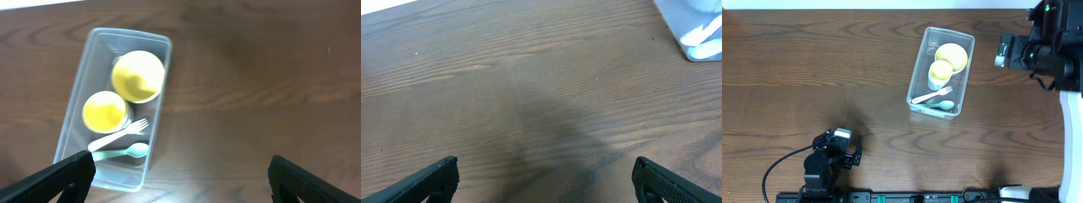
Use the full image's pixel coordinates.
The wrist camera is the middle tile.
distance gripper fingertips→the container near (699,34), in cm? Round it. 29 centimetres
